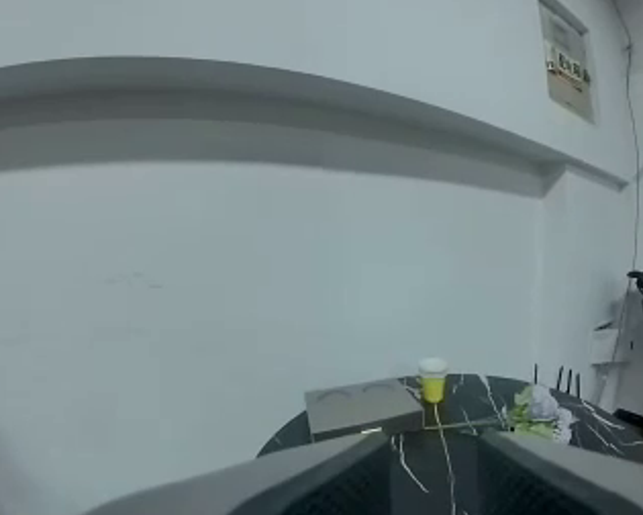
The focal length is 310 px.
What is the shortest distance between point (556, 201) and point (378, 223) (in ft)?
2.71

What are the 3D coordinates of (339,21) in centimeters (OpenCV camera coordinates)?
(0.7, -52.8, 62.3)

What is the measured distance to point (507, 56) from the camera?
0.78m

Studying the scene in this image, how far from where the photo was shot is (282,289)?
0.77m

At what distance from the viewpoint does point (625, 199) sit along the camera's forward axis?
1165 millimetres

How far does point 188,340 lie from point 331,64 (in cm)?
66.7

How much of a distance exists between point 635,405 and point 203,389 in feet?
7.08

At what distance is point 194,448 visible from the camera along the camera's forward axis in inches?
27.47

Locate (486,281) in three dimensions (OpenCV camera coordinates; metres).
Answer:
(0.579, 0.079, 0.981)

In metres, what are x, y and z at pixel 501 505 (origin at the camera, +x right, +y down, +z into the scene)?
(0.048, 0.075, 0.064)

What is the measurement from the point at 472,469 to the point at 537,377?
3.215 ft

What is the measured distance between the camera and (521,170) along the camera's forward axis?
3.370 ft

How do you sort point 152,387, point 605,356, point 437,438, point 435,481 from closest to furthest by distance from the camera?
point 435,481 → point 437,438 → point 152,387 → point 605,356

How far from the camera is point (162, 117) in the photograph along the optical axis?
0.67 meters

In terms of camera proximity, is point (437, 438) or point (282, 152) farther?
point (282, 152)

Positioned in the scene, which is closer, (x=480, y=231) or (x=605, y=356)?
(x=480, y=231)

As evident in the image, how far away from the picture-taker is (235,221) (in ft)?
2.39

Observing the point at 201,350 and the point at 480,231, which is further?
the point at 480,231

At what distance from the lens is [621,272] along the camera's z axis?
117.7 centimetres

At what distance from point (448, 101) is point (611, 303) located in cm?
145.8

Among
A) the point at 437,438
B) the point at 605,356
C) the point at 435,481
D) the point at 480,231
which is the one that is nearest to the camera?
the point at 435,481

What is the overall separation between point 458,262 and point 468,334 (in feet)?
0.86

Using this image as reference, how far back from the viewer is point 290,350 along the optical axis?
2.533 feet
